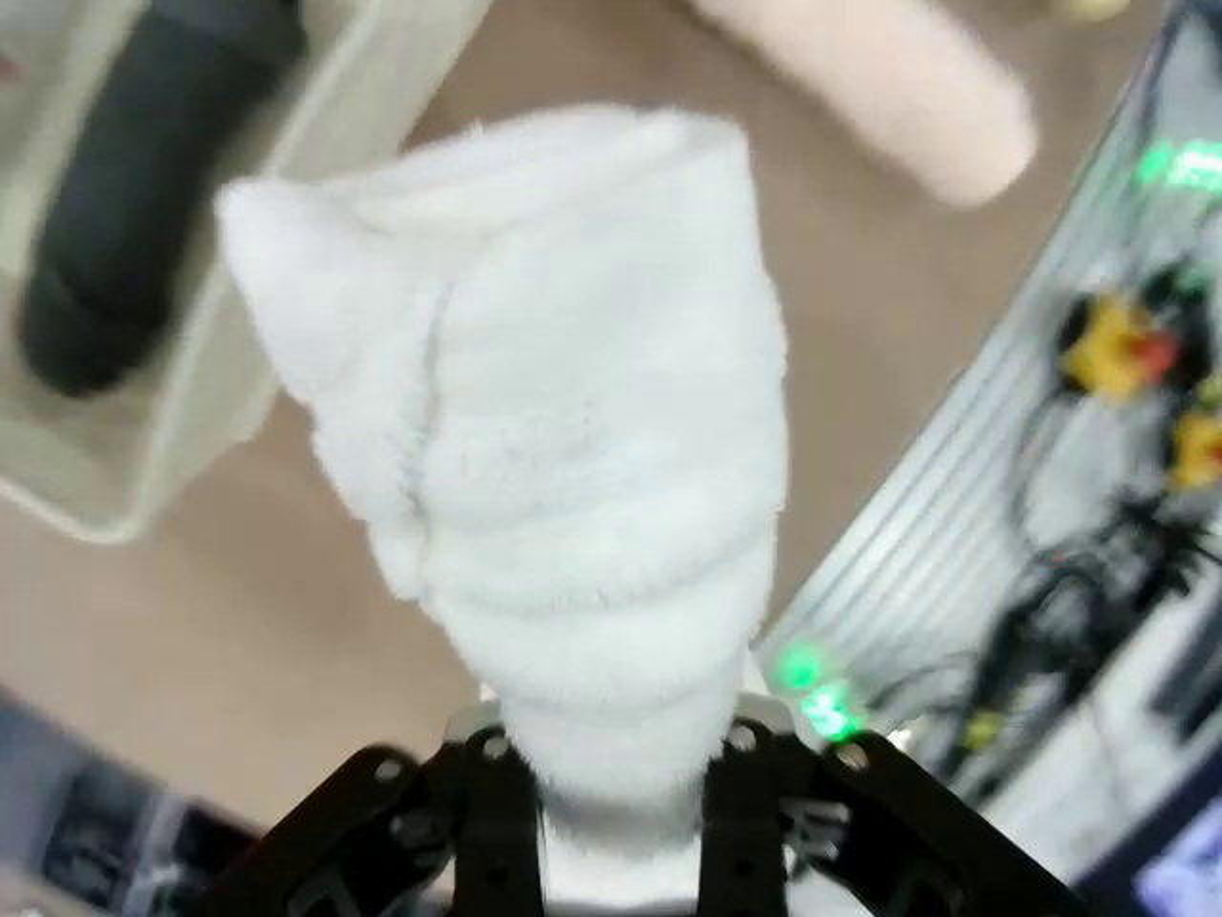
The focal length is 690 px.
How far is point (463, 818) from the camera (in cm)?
9.3
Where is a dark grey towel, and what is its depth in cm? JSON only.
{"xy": [142, 182], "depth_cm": 22.0}
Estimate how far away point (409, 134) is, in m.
0.293
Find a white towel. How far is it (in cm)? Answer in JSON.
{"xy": [575, 423], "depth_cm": 7.6}
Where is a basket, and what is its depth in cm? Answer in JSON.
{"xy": [182, 430], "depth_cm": 21.4}
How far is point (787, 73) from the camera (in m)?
0.299
